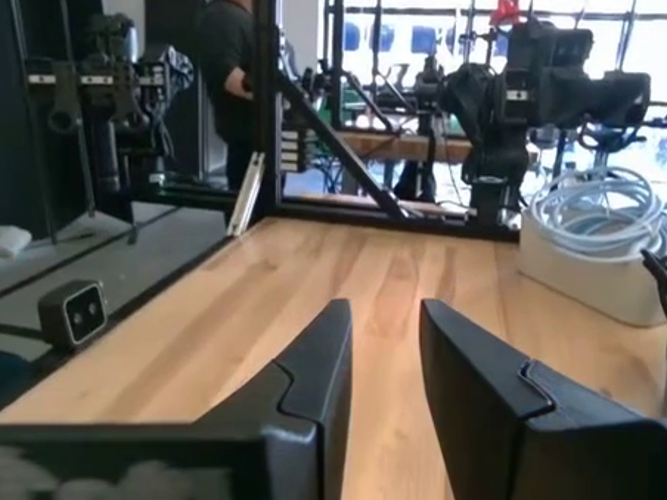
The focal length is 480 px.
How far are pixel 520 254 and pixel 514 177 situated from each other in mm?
138

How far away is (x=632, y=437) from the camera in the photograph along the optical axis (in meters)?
0.04

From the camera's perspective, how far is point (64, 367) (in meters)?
0.41

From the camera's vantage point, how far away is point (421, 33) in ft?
11.62

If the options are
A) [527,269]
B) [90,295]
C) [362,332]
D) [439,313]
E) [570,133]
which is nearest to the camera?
[439,313]

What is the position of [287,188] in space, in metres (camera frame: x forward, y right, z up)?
(0.891, -0.084, 0.115)

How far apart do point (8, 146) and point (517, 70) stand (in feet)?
8.38

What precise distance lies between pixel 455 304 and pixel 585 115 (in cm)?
25.9

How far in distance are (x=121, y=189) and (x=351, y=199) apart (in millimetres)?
411

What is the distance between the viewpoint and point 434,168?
6.709ft

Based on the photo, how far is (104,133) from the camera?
80.2 centimetres

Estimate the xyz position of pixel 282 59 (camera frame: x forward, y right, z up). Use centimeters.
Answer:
(71.2, -7.5, 28.3)

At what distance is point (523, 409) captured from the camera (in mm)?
63

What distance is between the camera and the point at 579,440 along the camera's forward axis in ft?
0.17

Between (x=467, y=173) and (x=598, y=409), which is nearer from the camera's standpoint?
(x=598, y=409)

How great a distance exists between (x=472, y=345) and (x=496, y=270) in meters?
0.58

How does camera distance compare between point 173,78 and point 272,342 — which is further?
point 173,78

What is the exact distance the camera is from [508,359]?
0.08 m

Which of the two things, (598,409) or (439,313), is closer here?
(598,409)

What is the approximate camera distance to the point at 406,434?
346 mm

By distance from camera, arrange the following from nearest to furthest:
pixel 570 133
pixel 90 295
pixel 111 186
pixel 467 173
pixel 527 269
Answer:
pixel 90 295, pixel 570 133, pixel 527 269, pixel 467 173, pixel 111 186

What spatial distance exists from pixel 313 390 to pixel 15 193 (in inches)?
111.63

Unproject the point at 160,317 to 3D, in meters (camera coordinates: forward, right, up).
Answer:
(0.494, -0.175, -0.069)
